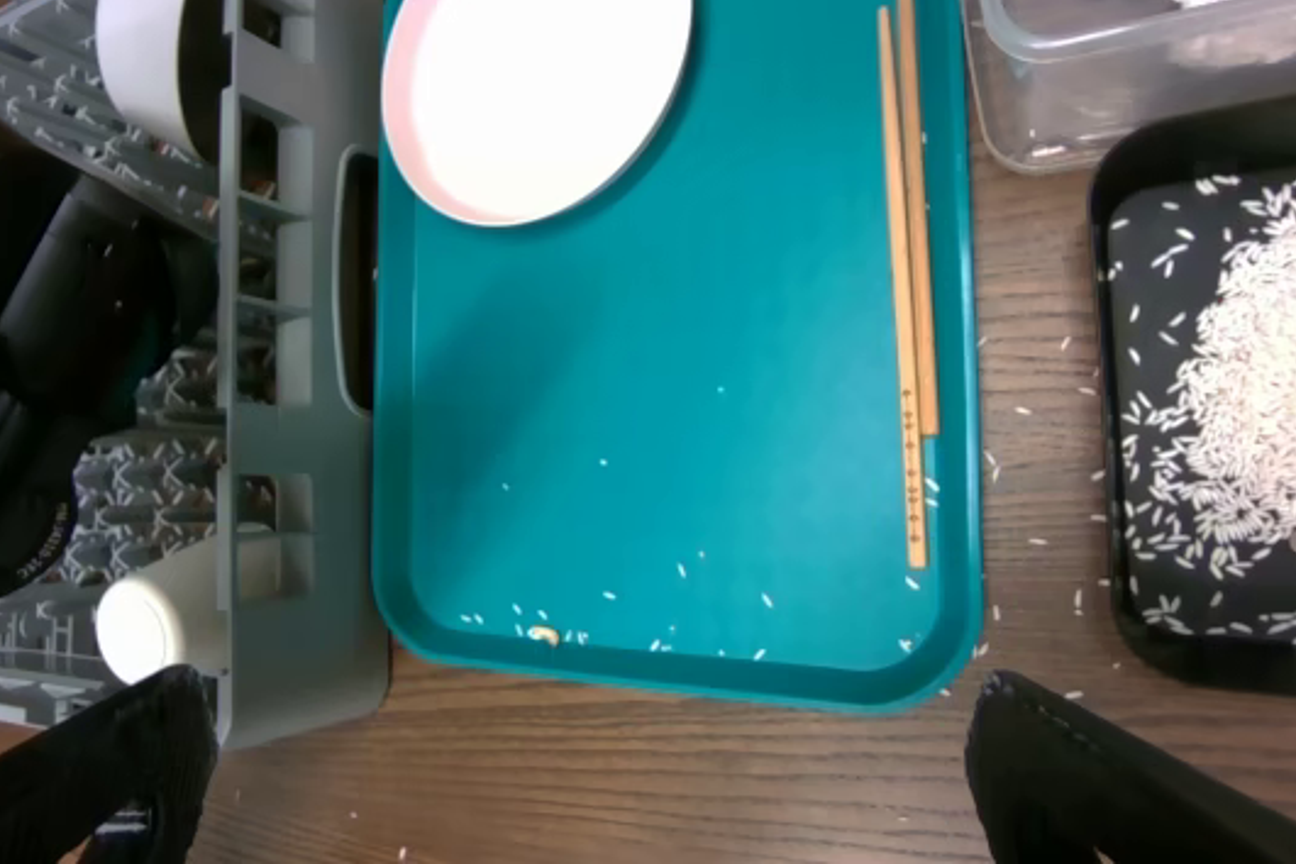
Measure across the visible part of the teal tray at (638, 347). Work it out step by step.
Actual span ≈ 28.1 cm
Opposite edges: (678, 96), (678, 689)
Span in pixels = 689 − 96 = 593 px
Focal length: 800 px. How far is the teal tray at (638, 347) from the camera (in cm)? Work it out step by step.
Distance = focal length × actual span ÷ span in pixels = 800 × 28.1 ÷ 593 = 37.9 cm
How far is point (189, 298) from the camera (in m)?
0.230
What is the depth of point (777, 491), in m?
0.352
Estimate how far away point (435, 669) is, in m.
0.436
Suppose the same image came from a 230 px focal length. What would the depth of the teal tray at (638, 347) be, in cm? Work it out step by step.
Distance = focal length × actual span ÷ span in pixels = 230 × 28.1 ÷ 593 = 10.9 cm
